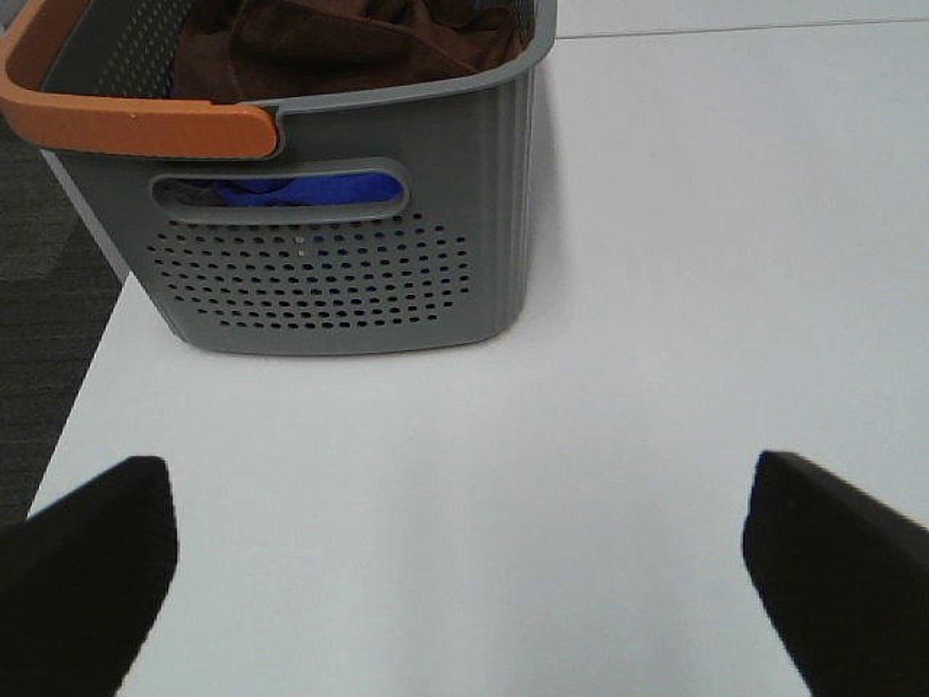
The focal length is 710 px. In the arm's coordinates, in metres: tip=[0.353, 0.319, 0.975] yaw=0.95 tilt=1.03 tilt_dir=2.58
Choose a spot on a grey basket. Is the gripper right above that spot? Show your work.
Grey basket: pixel (341, 275)
Spot straight below the gripper: below the picture
Gap right in the picture ~ -0.075 m
Gap up in the picture ~ 0.206 m
Picture right, in the arm's axes = (cos(yaw), sin(yaw)) = (cos(0.95), sin(0.95)) = (0.582, 0.813)
Picture up, in the arm's axes = (-sin(yaw), cos(yaw)) = (-0.813, 0.582)
Move = gap right * picture right + gap up * picture up = -0.075 * (0.582, 0.813) + 0.206 * (-0.813, 0.582) = (-0.211, 0.059) m
Target = tip + move = (0.353, 0.319) + (-0.211, 0.059) = (0.142, 0.378) m
Distance to move = sqrt((-0.211)**2 + 0.059**2) = 0.219 m
Lined up (within 0.02 m)? 0.219 >= 0.02, so no
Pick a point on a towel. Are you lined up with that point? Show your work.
Towel: pixel (349, 37)
Spot straight below the gripper: below the picture
Gap right in the picture ~ -0.080 m
Gap up in the picture ~ 0.375 m
Picture right, in the arm's axes = (cos(yaw), sin(yaw)) = (cos(0.95), sin(0.95)) = (0.582, 0.813)
Picture up, in the arm's axes = (-sin(yaw), cos(yaw)) = (-0.813, 0.582)
Move = gap right * picture right + gap up * picture up = -0.080 * (0.582, 0.813) + 0.375 * (-0.813, 0.582) = (-0.351, 0.153) m
Target = tip + move = (0.353, 0.319) + (-0.351, 0.153) = (0.002, 0.472) m
Distance to move = sqrt((-0.351)**2 + 0.153**2) = 0.383 m
Lined up (within 0.02 m)? 0.383 >= 0.02, so no
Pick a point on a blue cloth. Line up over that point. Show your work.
Blue cloth: pixel (285, 190)
Spot straight below the gripper: below the picture
Gap right in the picture ~ -0.093 m
Gap up in the picture ~ 0.214 m
Picture right, in the arm's axes = (cos(yaw), sin(yaw)) = (cos(0.95), sin(0.95)) = (0.582, 0.813)
Picture up, in the arm's axes = (-sin(yaw), cos(yaw)) = (-0.813, 0.582)
Move = gap right * picture right + gap up * picture up = -0.093 * (0.582, 0.813) + 0.214 * (-0.813, 0.582) = (-0.228, 0.049) m
Target = tip + move = (0.353, 0.319) + (-0.228, 0.049) = (0.125, 0.368) m
Distance to move = sqrt((-0.228)**2 + 0.049**2) = 0.233 m
Lined up before moving (within 0.02 m)? 0.233 >= 0.02, so no
